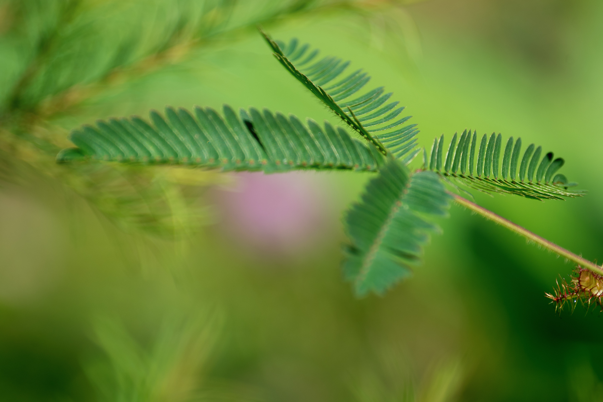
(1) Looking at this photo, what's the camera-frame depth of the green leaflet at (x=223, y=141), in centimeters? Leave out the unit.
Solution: 9
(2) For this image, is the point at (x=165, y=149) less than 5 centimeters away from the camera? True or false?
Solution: False
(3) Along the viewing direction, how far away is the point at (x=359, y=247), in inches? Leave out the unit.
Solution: 3
